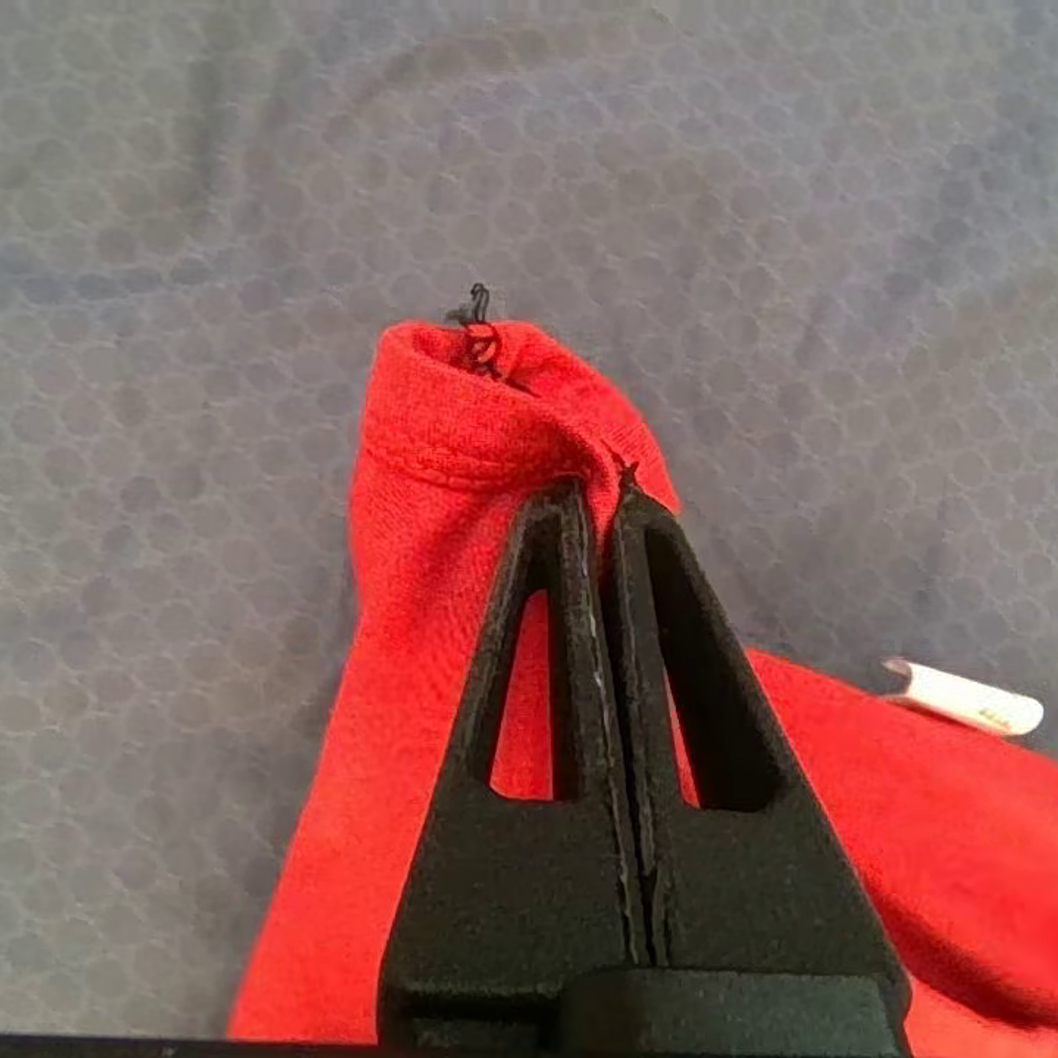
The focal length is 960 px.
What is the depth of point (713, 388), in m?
0.18
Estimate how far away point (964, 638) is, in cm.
18.9
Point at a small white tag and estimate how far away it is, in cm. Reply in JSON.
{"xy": [964, 704], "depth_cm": 17.7}
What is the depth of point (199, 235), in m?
0.17
